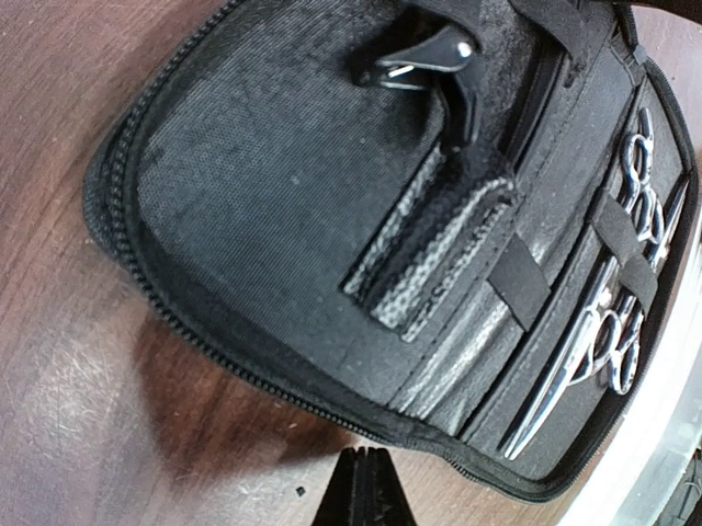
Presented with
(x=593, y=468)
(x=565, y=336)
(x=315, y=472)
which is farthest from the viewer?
(x=593, y=468)

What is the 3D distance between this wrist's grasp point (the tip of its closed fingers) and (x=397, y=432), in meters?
0.013

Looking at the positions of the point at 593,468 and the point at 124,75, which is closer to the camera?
the point at 124,75

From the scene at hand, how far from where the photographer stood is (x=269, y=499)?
0.093m

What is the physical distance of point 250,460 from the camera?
0.089 meters

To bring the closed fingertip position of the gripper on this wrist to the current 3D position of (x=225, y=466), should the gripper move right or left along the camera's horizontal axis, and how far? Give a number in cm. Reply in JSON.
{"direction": "left", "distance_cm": 3.7}

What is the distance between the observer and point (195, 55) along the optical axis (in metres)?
0.065

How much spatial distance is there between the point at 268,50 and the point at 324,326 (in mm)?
66

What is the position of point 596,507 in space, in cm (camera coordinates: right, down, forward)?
(18.8, 18.6, 21.2)

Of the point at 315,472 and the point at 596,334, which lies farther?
the point at 596,334

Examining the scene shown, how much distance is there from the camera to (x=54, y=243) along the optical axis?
0.201 ft

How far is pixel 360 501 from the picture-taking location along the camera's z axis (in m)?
0.069

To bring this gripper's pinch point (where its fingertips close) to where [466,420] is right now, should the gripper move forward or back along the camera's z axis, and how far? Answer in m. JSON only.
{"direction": "forward", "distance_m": 0.018}

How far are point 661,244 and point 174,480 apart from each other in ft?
0.727

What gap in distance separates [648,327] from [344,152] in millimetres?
175

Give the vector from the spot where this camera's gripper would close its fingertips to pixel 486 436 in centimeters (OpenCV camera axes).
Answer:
(4.3, 0.4, 2.2)

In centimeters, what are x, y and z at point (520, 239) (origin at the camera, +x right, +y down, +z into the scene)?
(4.9, -1.1, 10.5)

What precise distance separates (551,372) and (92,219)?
0.479ft

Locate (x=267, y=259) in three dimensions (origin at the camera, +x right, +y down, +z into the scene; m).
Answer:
(-0.021, -0.003, 0.080)

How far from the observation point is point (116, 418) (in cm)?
7.2

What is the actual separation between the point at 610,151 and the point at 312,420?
0.493ft

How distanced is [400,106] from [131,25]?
68 mm

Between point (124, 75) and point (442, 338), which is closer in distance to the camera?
point (124, 75)

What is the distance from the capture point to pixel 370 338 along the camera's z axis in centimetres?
9.2

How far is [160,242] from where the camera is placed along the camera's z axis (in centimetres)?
7.0

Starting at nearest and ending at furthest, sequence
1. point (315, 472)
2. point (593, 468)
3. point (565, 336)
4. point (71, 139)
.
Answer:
point (71, 139) → point (315, 472) → point (565, 336) → point (593, 468)

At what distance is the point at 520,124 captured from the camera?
0.322 ft
